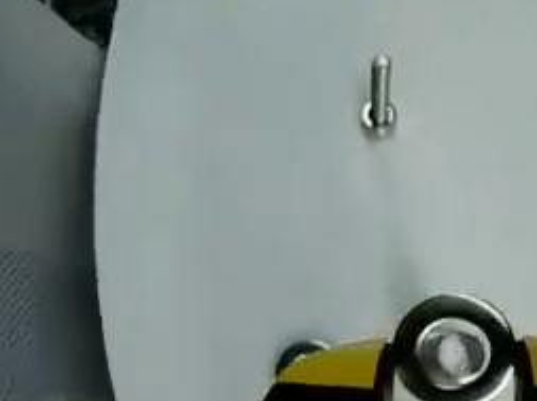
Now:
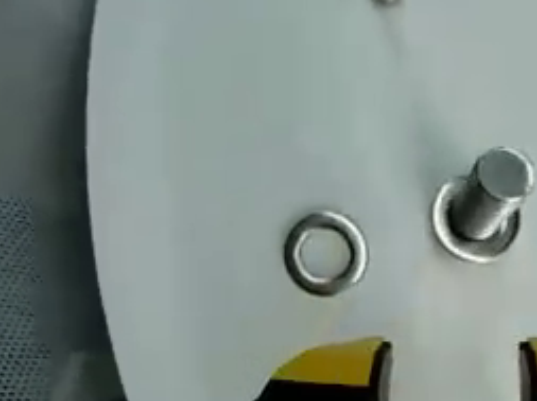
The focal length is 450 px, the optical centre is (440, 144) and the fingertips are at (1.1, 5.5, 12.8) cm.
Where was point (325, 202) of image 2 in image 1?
[313, 328]
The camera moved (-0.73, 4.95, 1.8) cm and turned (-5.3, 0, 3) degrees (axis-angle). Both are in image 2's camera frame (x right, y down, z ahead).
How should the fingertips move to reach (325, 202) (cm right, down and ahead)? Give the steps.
Same point in image 1: (313, 328)
Lens distortion: too large to triangulate
Estimated depth ≈ 18.9 cm
Right of the camera ≈ -5.0 cm
Down from the camera ≈ 2.5 cm
From the fingertips = (right, down, depth) − fingertips = (-5.0, 2.5, 18.9) − (1.1, 5.5, 12.8) = (-6.1, -3.0, 6.1) cm
Between the fingers? no
